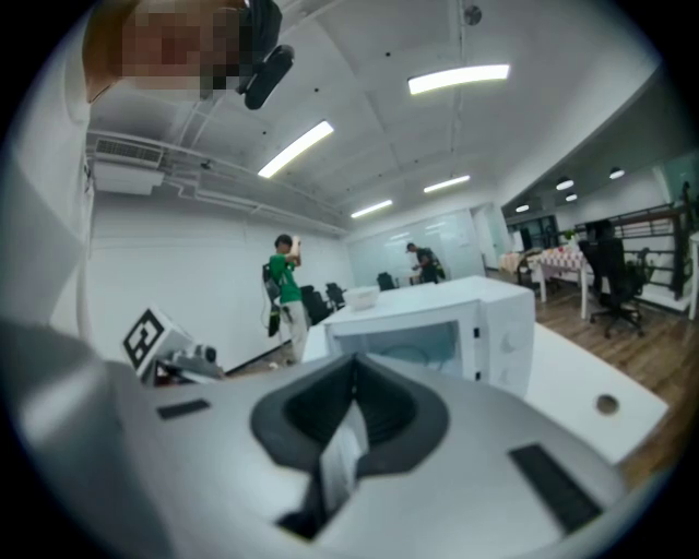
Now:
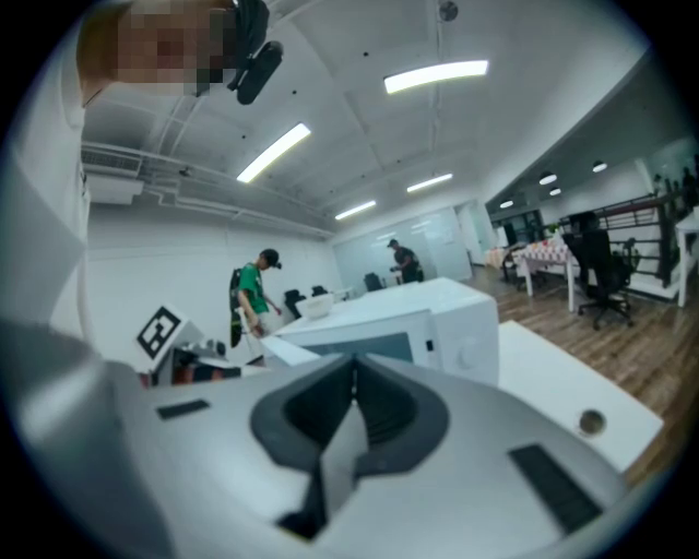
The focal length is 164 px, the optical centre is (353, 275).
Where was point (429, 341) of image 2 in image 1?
[476, 328]
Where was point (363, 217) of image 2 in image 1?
[378, 216]
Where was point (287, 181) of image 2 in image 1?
[305, 178]
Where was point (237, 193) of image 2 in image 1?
[256, 188]
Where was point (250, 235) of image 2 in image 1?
[268, 230]
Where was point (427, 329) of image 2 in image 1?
[476, 317]
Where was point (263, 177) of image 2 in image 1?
[282, 173]
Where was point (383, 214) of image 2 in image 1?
[399, 214]
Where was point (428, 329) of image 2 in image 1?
[477, 317]
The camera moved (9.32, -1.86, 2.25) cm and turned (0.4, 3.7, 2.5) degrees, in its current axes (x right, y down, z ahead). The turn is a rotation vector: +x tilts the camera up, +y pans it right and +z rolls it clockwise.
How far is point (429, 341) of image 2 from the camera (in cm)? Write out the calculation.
In image 1: (476, 328)
Lens distortion: too large to triangulate
Estimated depth: about 25.7 cm
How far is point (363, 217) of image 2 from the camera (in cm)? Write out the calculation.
In image 1: (378, 216)
Lens distortion: small
Without the rotation = (378, 216) rotated by (-0.4, -3.7, -2.5) degrees = (365, 217)
Shift in x = 365 - 363 = 2 px, too small to triangulate
Estimated depth: about 580.8 cm
